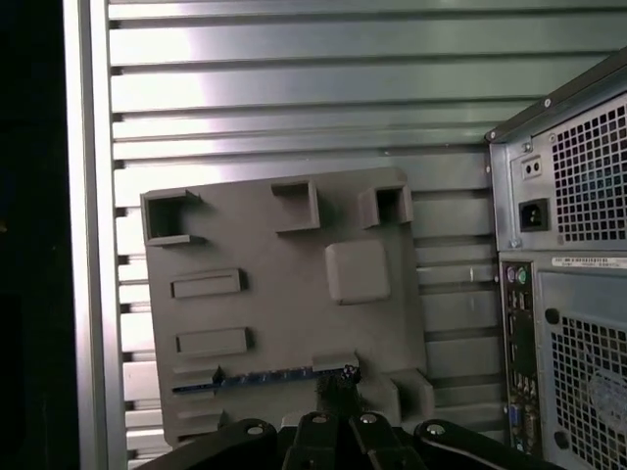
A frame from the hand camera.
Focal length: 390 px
**Tell me by how much pixel <24, 342> is farther from the camera than pixel <89, 214>. (Unit: inches) Leave out the unit.**
29.3

**Estimate how far from the lens the grey holder plate at <295, 324> is. (Unit: inches) Leave out the unit.**
12.4

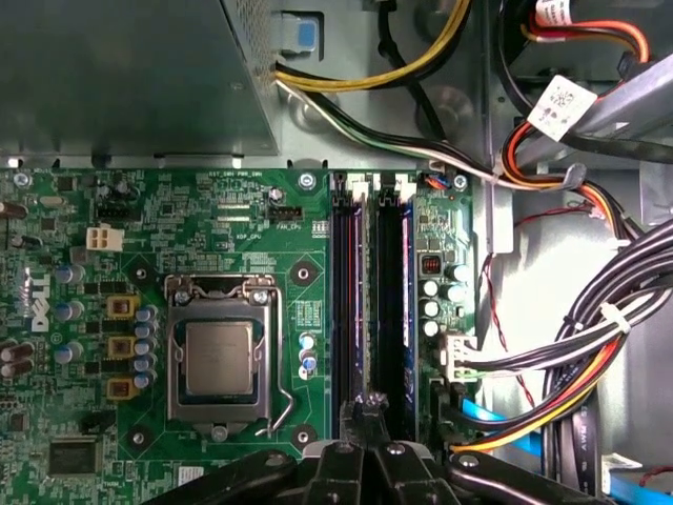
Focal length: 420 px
**Estimate how far from the lens pixel <271, 315> is. (Unit: inches) Leave out the unit.**
7.6

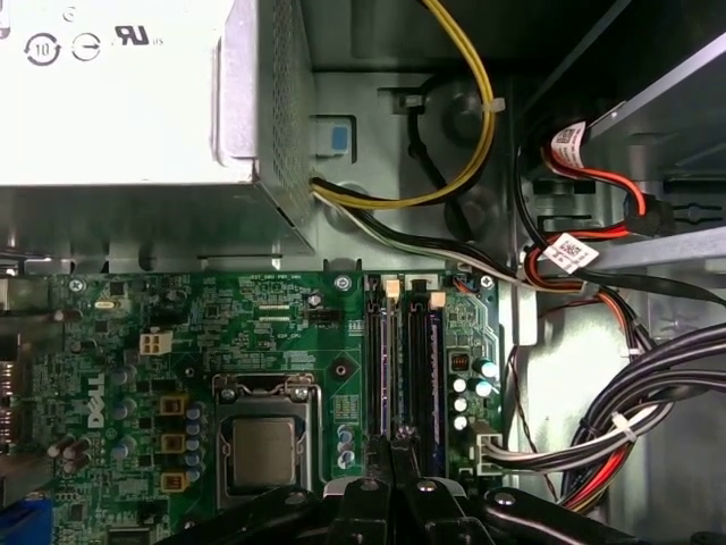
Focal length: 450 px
**Estimate how far from the lens the silver power supply at <114, 125> is. (Unit: inches) Leave out the unit.**
3.4

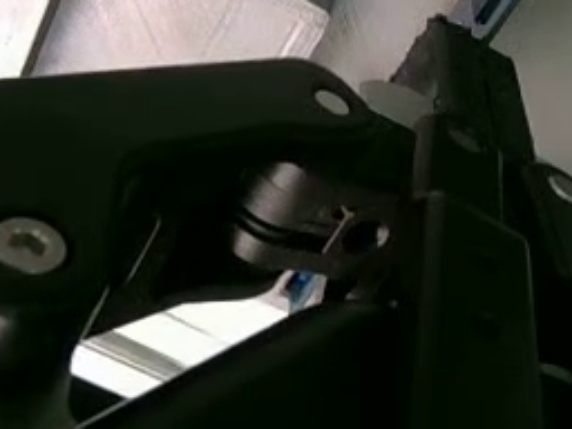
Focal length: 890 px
**Estimate how far from the lens pixel <79, 244> is. (Unit: inches) Leave out the unit.**
3.1

